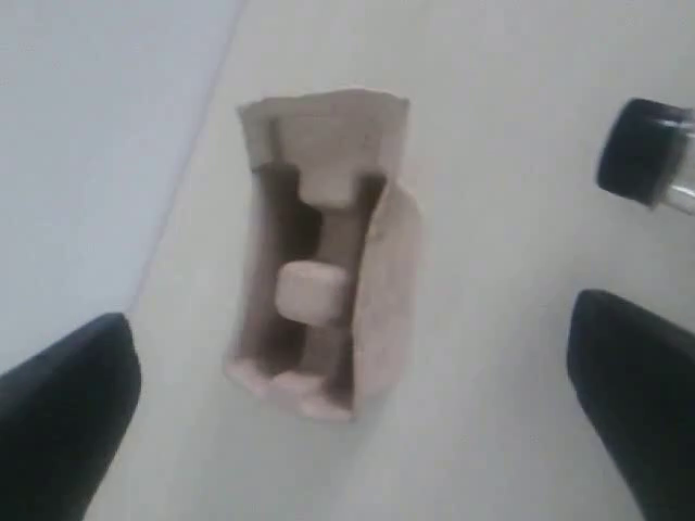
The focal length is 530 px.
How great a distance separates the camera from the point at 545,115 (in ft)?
0.710

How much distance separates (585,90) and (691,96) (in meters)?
0.035

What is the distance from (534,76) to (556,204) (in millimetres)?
54

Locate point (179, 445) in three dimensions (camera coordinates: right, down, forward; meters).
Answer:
(-0.088, 0.111, 0.287)

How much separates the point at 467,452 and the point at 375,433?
4.1 centimetres

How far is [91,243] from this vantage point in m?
0.277

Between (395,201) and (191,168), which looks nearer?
(395,201)

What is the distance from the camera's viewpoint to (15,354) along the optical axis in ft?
0.879

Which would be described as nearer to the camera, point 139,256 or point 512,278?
point 512,278

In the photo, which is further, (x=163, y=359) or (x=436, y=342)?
(x=163, y=359)

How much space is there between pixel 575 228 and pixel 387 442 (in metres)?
0.118

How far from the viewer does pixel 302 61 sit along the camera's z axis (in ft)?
0.917

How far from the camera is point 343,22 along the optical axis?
0.886 ft

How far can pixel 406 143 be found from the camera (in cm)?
24.4

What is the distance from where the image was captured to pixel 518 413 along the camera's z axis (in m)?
0.206

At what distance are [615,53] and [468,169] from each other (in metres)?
0.069

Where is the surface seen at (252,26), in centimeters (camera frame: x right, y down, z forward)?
(-5.2, -11.6, 29.8)

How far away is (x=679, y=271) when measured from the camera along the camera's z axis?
7.38 inches

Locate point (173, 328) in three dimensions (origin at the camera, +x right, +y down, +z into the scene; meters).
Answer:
(-0.096, 0.051, 0.300)

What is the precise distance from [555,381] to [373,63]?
163 millimetres

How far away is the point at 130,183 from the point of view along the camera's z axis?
281 mm
